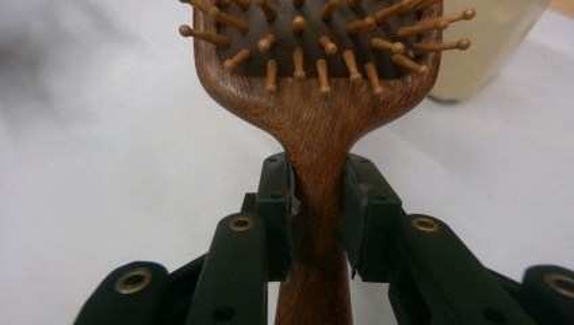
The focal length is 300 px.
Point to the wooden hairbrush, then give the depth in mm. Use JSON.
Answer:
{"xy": [318, 102], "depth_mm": 81}

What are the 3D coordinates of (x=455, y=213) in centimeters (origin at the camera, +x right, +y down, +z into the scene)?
(10.6, 3.2, 18.3)

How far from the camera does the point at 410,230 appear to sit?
0.216 feet

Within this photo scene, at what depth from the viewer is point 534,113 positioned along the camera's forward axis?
0.730 ft

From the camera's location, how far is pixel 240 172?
0.682ft

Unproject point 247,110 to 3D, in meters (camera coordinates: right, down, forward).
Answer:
(-0.011, -0.015, 0.083)

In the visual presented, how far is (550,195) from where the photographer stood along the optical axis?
186 mm

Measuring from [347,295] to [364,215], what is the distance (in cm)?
3.0

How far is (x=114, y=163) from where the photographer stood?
0.716ft

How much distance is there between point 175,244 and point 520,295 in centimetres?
17.2

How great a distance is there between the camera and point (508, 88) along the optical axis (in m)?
0.237

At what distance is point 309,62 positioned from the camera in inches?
3.21

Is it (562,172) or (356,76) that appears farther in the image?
(562,172)

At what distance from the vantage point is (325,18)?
3.19 inches

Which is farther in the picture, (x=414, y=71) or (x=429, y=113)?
(x=429, y=113)

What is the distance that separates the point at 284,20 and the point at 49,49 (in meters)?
0.336

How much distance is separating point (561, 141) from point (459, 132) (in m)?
0.068

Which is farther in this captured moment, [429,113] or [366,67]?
[429,113]
